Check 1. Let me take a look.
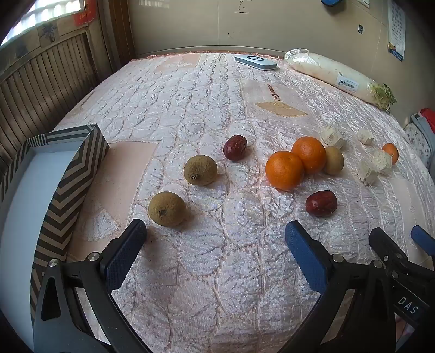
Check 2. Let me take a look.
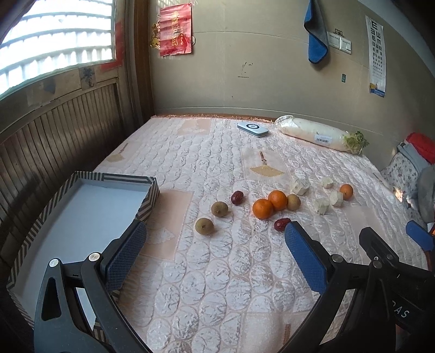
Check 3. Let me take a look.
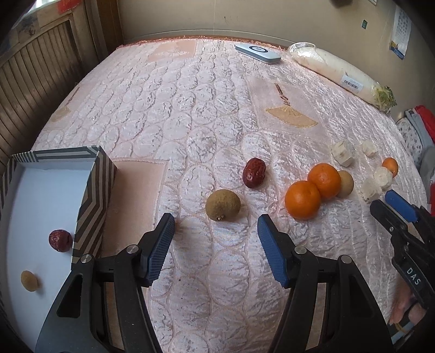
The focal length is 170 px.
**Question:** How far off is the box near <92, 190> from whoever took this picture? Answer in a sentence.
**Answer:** That's 10.3 cm.

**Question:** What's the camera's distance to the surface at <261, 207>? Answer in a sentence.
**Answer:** I'd estimate 13.4 cm.

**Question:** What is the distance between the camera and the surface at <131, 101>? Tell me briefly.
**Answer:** Estimated at 19.5 cm.

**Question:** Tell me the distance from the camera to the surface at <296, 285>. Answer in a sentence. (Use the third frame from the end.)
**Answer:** Its depth is about 8.6 cm.

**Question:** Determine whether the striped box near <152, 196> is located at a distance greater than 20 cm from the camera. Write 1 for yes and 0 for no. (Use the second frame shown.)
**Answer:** 1

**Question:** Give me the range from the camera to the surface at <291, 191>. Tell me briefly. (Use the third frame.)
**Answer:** About 12.3 cm from the camera.

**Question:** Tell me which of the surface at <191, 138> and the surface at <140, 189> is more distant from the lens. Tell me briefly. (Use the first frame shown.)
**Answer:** Looks like the surface at <191, 138>.

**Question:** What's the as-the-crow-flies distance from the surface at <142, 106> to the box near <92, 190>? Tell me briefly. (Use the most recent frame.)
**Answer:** Estimated: 13.2 cm.

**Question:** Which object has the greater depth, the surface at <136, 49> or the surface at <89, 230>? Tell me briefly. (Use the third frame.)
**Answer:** The surface at <136, 49>.

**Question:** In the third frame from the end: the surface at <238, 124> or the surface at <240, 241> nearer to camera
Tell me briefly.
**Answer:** Closer: the surface at <240, 241>

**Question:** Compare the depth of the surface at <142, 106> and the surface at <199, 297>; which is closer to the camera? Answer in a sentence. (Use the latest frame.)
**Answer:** The surface at <199, 297> is closest.

